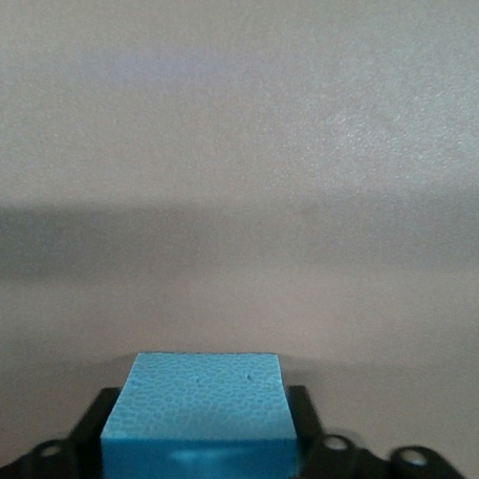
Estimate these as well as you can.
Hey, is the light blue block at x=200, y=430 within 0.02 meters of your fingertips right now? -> no
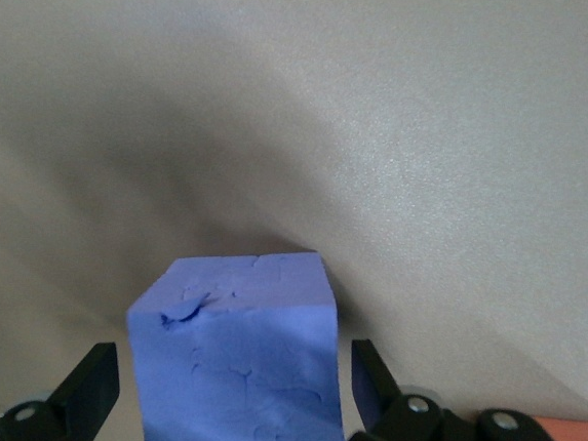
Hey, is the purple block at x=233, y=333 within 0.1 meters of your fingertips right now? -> yes
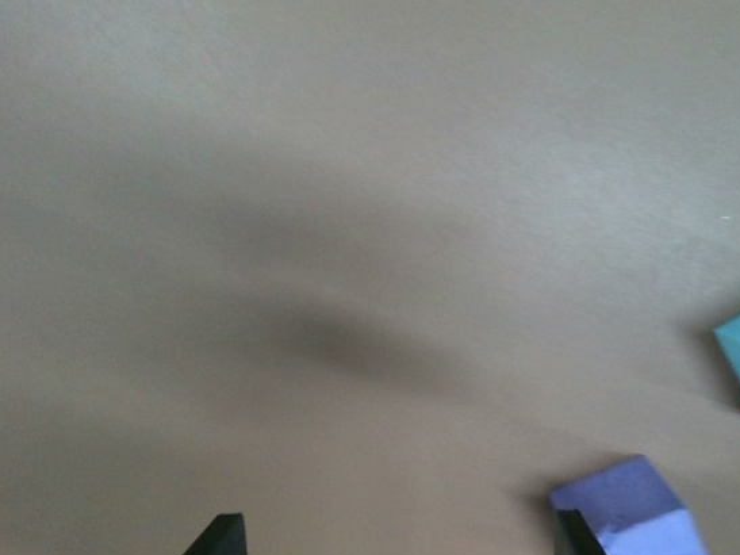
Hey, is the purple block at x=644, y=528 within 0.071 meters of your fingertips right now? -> no
